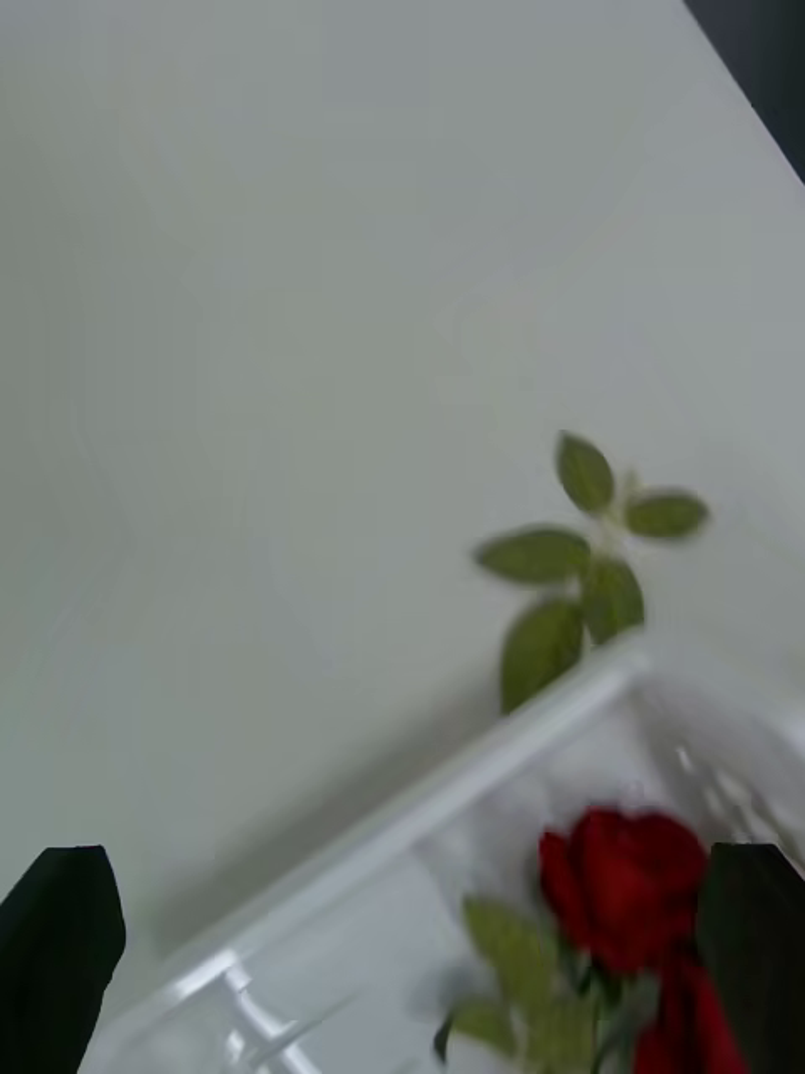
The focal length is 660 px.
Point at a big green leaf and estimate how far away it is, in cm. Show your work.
Pixel: (582, 472)
Endpoints: (561, 438), (606, 506)
Apparent size = √((606 - 561)² + (506 - 438)²) = 82 px
Actual size ≈ 4.4 cm
Depth = focal length × actual size / apparent size = 660 × 4.4 / 82 = 35.4 cm
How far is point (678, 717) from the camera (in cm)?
32.6
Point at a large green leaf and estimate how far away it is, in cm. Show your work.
Pixel: (661, 512)
Endpoints: (626, 515), (708, 515)
Apparent size = 708 - 626 = 82 px
Actual size ≈ 4.5 cm
Depth = focal length × actual size / apparent size = 660 × 4.5 / 82 = 36.2 cm
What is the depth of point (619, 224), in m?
0.356
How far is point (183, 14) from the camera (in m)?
0.355
